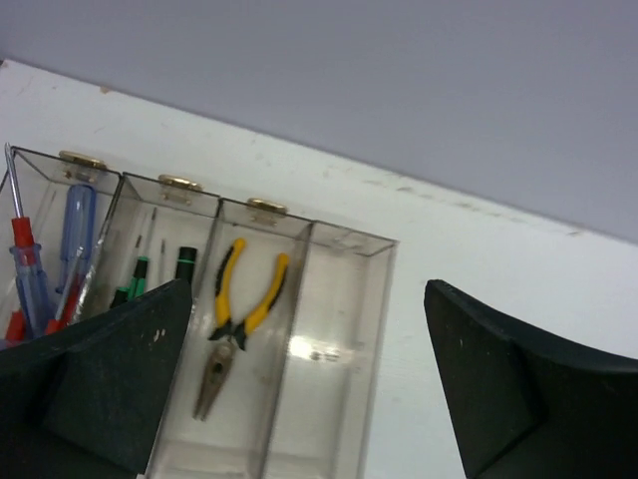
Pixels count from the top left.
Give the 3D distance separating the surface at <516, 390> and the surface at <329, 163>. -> 36.3 cm.
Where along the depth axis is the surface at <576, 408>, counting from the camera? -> 6.1 cm.
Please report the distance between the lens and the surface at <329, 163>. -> 42.1 cm.
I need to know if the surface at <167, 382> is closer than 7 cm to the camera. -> Nope.
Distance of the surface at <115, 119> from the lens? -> 37.8 cm.
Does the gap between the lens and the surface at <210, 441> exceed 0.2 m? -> Yep.
